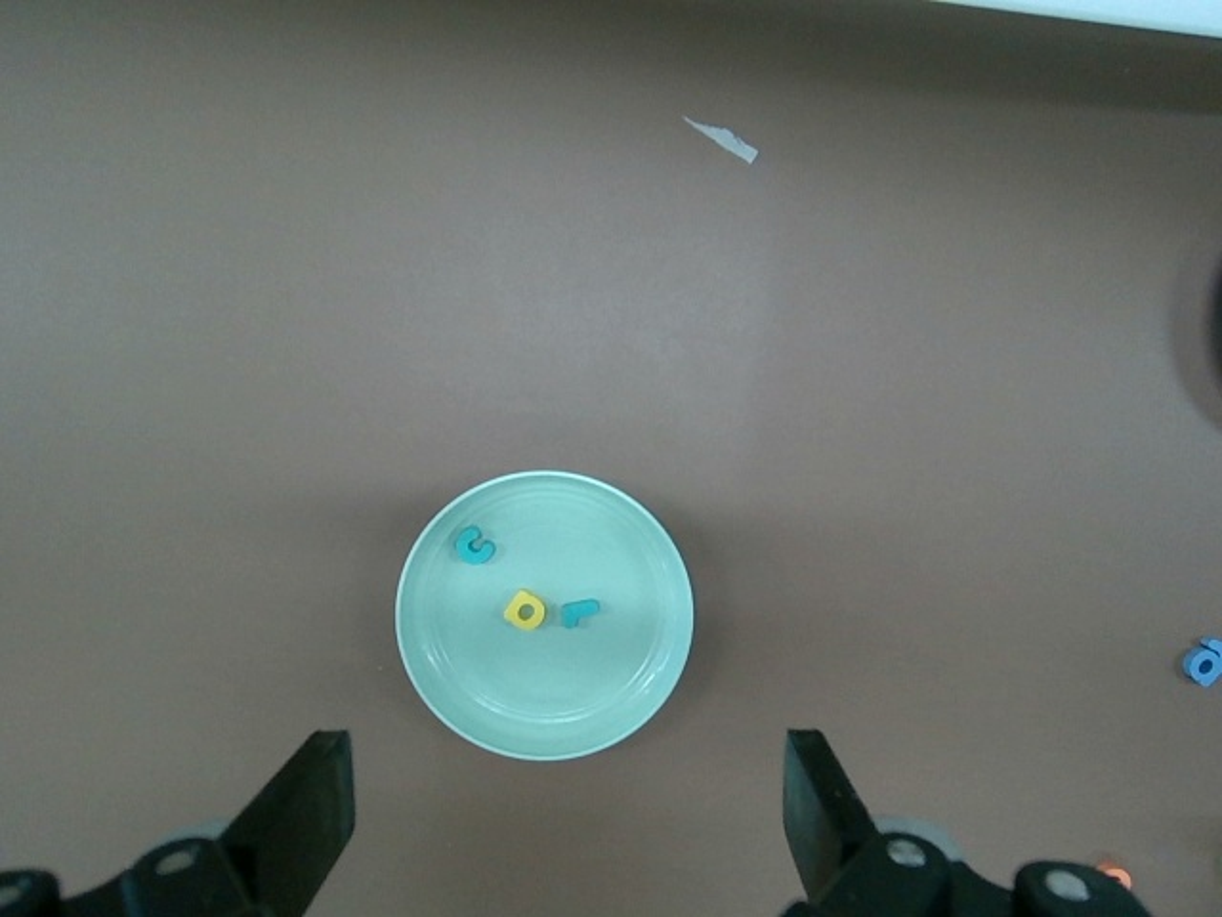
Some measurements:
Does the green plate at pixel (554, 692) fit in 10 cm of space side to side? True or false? false
